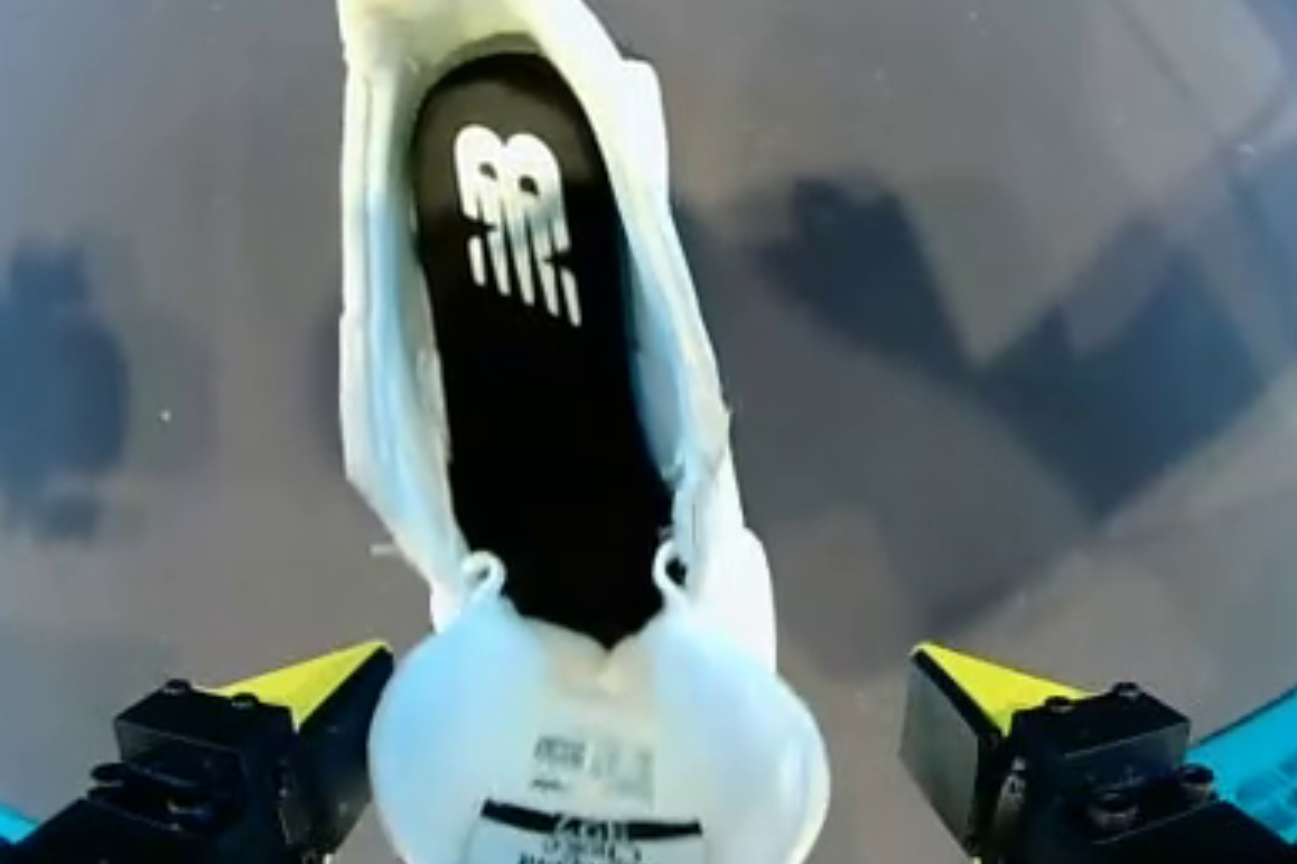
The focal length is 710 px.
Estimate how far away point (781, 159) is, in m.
0.235
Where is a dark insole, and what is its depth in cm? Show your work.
Position in the image: (509, 324)
Endpoints: (440, 370), (628, 337)
Size in the image = √((628 − 440)² + (370 − 337)²) = 191 px
Actual size ≈ 5.5 cm
Depth = focal length × actual size ÷ size in the image = 710 × 5.5 ÷ 191 = 20.4 cm
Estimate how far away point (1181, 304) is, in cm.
24.6
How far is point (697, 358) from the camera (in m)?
0.145
